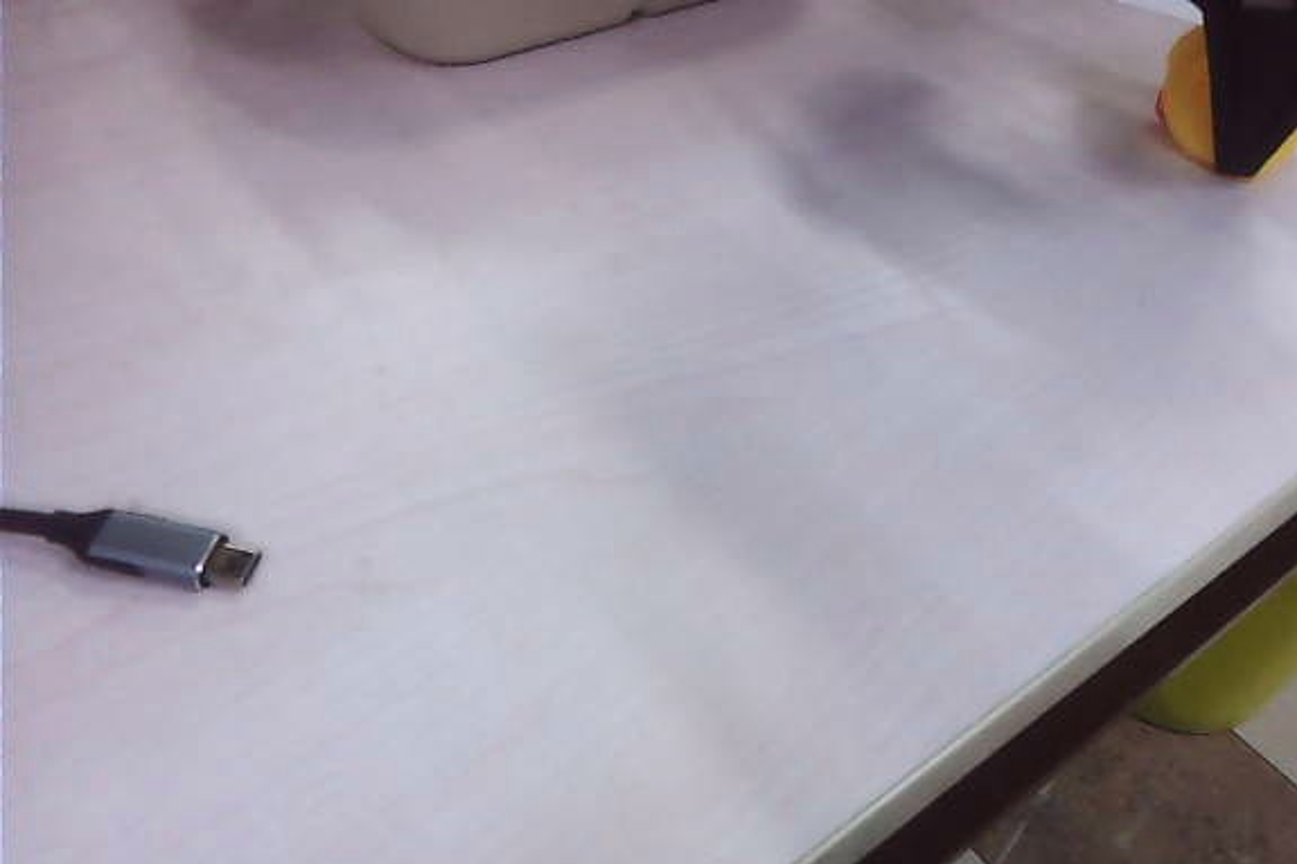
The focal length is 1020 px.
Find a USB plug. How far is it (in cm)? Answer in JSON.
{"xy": [170, 551], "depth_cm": 18.4}
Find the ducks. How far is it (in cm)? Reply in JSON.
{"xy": [1180, 102], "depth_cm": 28.6}
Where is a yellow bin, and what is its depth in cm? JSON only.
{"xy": [1295, 623], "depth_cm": 85.8}
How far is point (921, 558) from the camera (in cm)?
20.0
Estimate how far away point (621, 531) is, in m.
0.200
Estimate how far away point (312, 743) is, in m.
0.170
